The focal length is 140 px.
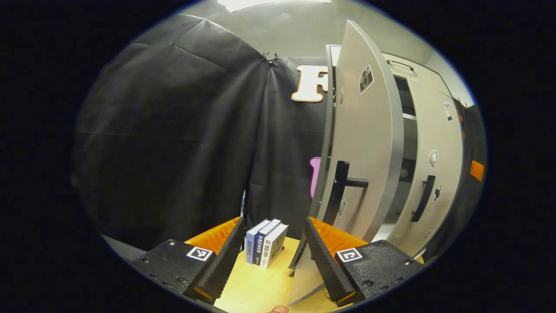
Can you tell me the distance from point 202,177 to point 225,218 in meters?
0.301

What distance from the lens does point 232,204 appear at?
2.196ft

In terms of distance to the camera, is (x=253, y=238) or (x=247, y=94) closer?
(x=253, y=238)

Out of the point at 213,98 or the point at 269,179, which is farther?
the point at 269,179

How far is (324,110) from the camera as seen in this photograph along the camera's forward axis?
67.5cm

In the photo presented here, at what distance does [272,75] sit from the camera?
0.821 m

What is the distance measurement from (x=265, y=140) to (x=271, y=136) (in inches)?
1.91

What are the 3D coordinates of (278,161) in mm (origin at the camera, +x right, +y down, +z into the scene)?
(6, 23, 787)

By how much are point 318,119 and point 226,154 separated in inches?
20.15

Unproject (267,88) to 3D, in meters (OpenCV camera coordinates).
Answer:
(-0.062, -0.532, 0.815)

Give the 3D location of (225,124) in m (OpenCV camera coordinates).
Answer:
(-0.230, -0.173, 0.569)

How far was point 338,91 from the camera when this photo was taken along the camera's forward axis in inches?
12.10

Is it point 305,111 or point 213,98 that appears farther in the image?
point 305,111

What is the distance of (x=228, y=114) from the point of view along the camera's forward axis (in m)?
0.580

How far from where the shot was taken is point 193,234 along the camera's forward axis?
1.410 feet

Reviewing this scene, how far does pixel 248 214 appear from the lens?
78.8cm

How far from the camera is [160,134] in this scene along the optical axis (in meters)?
0.318

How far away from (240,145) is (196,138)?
0.262 m

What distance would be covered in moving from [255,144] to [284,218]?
0.536 meters

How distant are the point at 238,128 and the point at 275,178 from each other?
375 mm

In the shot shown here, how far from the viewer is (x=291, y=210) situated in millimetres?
763
